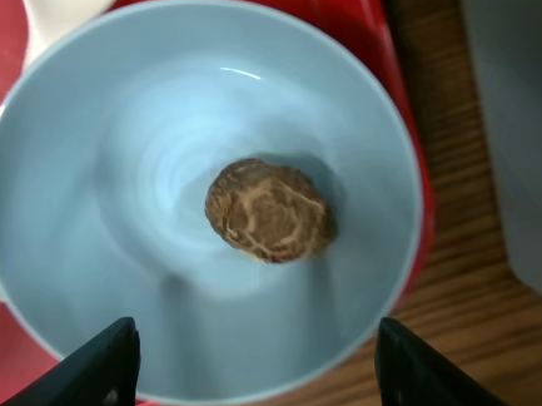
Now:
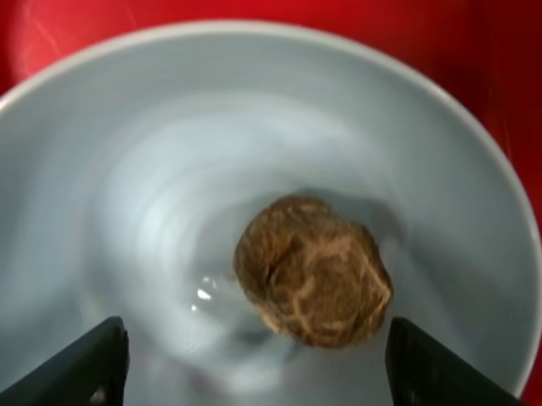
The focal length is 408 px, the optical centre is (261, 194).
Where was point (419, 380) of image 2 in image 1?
on the gripper
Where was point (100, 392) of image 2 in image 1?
on the gripper
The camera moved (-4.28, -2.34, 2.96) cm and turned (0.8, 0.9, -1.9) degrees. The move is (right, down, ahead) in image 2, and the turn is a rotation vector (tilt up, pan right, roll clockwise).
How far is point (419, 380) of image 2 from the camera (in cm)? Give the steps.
In image 1: it moves with the camera, so can't triangulate
Depth ~ 7.6 cm
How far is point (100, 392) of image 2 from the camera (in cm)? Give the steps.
In image 1: it moves with the camera, so can't triangulate
Depth ~ 8.0 cm
